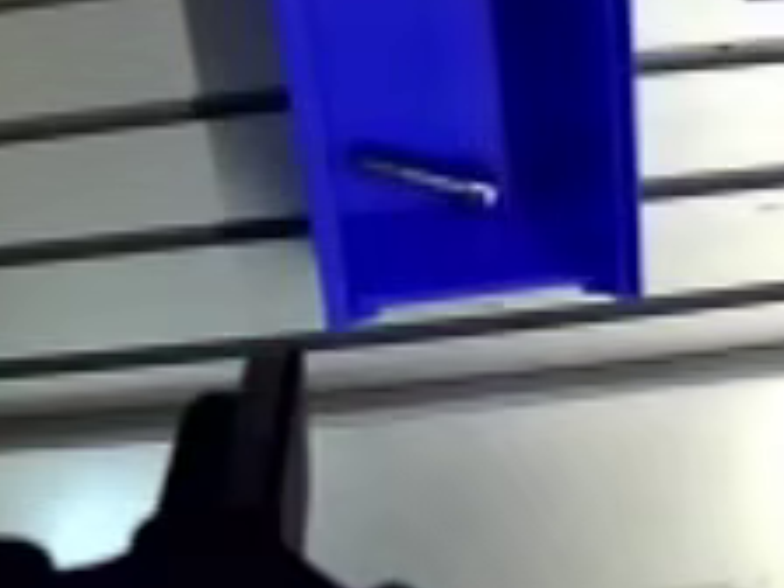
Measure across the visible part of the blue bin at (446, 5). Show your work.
Real span: about 10.2 cm
Edges: (287, 86), (632, 54)
Span in pixels = sqrt((632 - 287)^2 + (86 - 54)^2) = 346 px
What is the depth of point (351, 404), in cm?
52.3
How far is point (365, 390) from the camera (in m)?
0.528
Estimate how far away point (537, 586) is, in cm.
56.1
